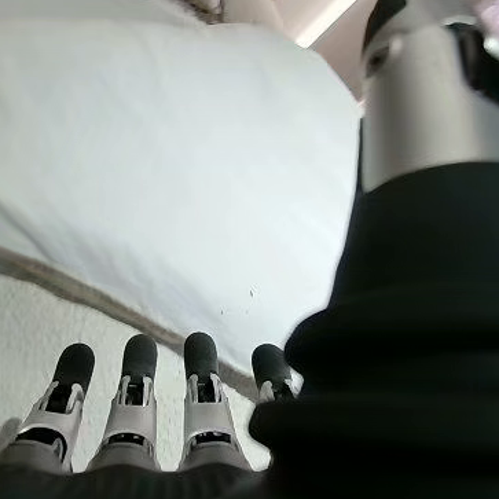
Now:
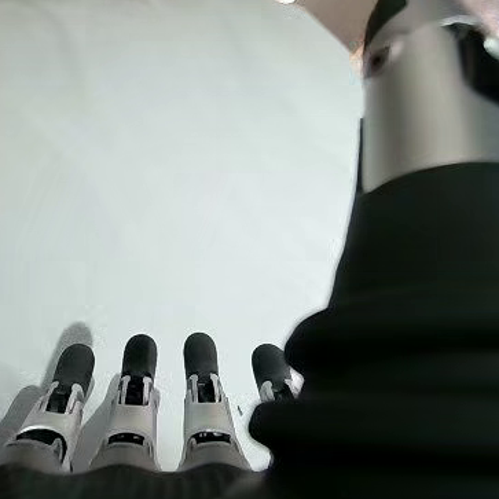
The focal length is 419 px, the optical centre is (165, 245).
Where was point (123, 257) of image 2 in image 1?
[177, 200]
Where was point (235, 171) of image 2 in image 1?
[253, 165]
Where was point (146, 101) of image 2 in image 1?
[195, 104]
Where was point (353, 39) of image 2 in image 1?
[364, 87]
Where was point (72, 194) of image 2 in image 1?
[147, 155]
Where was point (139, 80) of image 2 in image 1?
[191, 89]
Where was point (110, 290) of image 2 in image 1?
[169, 217]
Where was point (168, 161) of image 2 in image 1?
[208, 148]
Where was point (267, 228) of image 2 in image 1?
[271, 207]
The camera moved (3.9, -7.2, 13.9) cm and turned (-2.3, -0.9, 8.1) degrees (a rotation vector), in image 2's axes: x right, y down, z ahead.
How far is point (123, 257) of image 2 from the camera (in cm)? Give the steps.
Match in image 1: (177, 200)
Lens distortion: small
With the camera's turn undone = (177, 200) rotated by (2.3, 0.9, -8.1) degrees = (176, 181)
Shift in y = 181 - 257 = -76 px
Pixels from centre = 181 - 245 = -64 px
Depth = (focal length * move down - pixels from centre * move ahead) / shift = (419 * (-7.2) - (-64) * 13.9) / (-76) = (-3016.8 - (-889.6)) / (-76) = -2127.2 / (-76) = 28.0 cm
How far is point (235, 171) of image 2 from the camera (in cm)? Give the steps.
Match in image 1: (253, 165)
Lens distortion: small
With the camera's turn undone = (253, 165) rotated by (2.3, 0.9, -8.1) degrees = (247, 135)
Shift in y = 135 - 171 = -36 px
Pixels from centre = 135 - 245 = -110 px
Depth = (focal length * move down - pixels from centre * move ahead) / shift = (419 * (-7.2) - (-110) * 13.9) / (-36) = (-3016.8 - (-1529)) / (-36) = -1487.8 / (-36) = 41.3 cm
